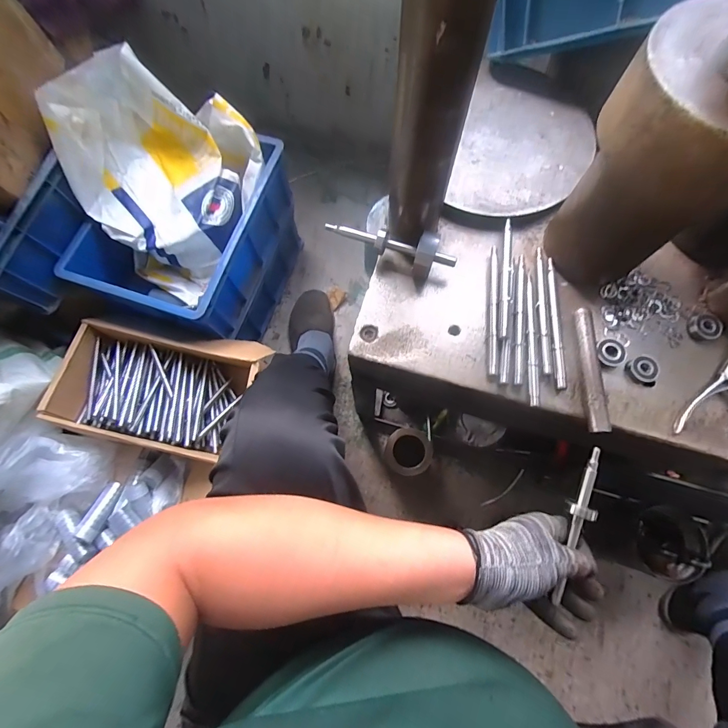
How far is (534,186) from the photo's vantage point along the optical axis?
1.594 feet

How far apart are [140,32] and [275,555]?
115.4 cm

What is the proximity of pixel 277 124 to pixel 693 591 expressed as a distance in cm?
143.3

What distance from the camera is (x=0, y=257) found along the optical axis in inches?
22.84

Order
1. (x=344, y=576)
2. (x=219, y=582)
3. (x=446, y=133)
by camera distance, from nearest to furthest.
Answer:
(x=219, y=582) → (x=344, y=576) → (x=446, y=133)

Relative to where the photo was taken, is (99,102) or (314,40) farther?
(314,40)

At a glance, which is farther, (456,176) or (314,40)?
(314,40)

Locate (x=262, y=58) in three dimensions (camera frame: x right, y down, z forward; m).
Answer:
(-0.248, -0.746, 0.922)

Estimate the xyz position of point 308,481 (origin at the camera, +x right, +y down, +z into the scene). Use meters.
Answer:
(-0.054, 0.114, 0.367)

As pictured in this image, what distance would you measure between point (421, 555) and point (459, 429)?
1.714ft

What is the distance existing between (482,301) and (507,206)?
12.7 centimetres

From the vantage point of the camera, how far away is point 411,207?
420 mm

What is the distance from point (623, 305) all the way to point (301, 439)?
40.7 cm

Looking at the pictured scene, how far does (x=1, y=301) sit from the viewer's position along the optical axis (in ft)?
2.15

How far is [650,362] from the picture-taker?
42.4cm

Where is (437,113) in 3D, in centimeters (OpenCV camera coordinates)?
(6.2, -21.0, 31.6)

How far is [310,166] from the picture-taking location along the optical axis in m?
1.10

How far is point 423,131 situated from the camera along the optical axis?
33.1cm

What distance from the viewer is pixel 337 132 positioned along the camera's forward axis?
1.02 metres

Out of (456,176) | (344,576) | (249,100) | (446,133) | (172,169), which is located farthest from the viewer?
(249,100)

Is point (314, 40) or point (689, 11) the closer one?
point (689, 11)

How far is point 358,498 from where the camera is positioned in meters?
0.42

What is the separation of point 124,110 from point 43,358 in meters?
0.49
